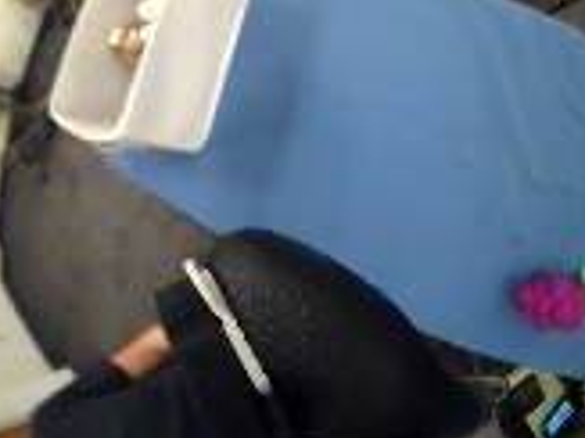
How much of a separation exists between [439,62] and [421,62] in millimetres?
25

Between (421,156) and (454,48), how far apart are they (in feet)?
0.51

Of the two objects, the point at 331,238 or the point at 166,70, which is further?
the point at 331,238

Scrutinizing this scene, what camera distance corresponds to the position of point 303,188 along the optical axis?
0.38 meters

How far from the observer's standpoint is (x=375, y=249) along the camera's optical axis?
0.37 metres

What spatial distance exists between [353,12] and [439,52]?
136 mm

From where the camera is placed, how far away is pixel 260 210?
0.40m

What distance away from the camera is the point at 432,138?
0.34m

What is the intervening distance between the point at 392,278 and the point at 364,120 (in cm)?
20.5

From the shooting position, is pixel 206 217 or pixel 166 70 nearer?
pixel 166 70

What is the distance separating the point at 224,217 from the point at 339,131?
0.20 m

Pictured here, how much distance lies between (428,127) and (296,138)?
176 mm

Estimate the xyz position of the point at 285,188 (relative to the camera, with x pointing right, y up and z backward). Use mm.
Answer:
(-9, 41, -389)

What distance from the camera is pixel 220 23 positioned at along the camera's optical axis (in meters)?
0.31

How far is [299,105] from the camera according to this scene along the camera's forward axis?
1.223 feet

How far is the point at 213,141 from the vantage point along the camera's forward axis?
40.6cm

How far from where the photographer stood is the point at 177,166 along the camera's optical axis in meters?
0.43

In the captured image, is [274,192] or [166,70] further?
[274,192]

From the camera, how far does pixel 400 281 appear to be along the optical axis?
1.207ft

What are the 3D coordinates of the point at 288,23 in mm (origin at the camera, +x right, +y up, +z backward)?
(10, 293, -360)

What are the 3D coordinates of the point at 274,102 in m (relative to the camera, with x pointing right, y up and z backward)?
(-0.021, 0.166, -0.380)
